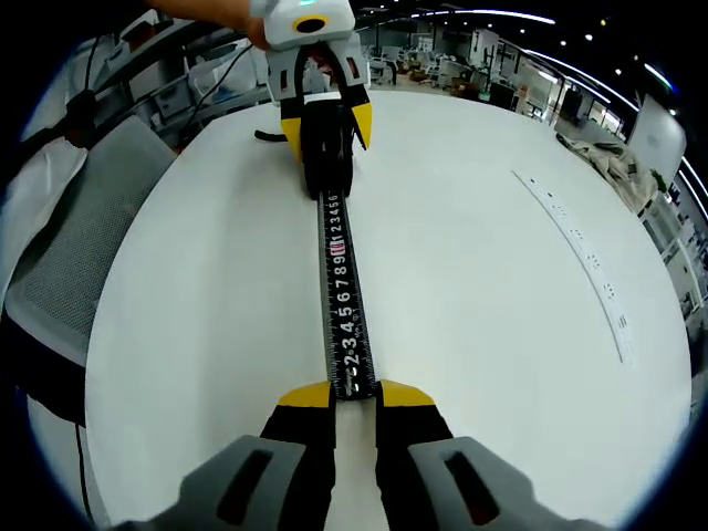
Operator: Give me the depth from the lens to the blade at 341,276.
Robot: It's roughly 15.4 centimetres from the lens.
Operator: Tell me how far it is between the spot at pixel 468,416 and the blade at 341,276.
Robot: The distance is about 12.3 centimetres.
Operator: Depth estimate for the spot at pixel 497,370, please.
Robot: It's roughly 12.7 centimetres from the lens.
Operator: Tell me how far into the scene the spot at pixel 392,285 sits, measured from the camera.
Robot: I'd estimate 16.3 centimetres.
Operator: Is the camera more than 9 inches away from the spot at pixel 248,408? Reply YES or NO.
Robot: NO
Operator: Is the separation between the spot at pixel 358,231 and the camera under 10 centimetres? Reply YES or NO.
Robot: NO
